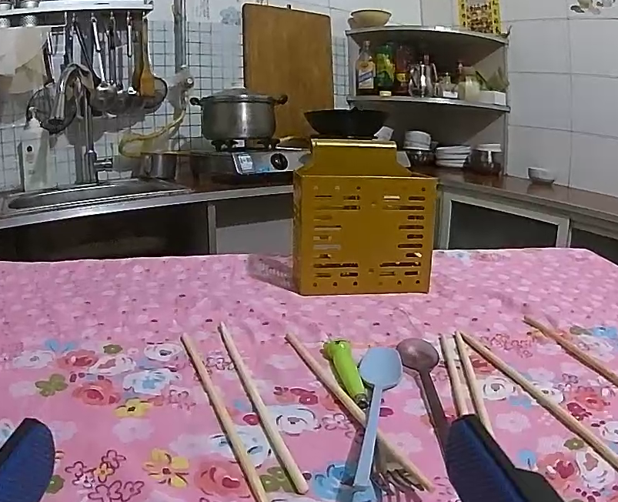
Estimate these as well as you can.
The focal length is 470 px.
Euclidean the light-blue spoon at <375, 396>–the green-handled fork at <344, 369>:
0.050 metres.
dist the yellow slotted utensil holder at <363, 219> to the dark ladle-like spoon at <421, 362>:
0.194 metres.
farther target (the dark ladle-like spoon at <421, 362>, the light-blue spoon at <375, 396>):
The dark ladle-like spoon.
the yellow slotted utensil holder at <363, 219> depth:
0.512 metres.
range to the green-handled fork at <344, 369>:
0.345 metres.
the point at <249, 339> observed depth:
0.406 metres.
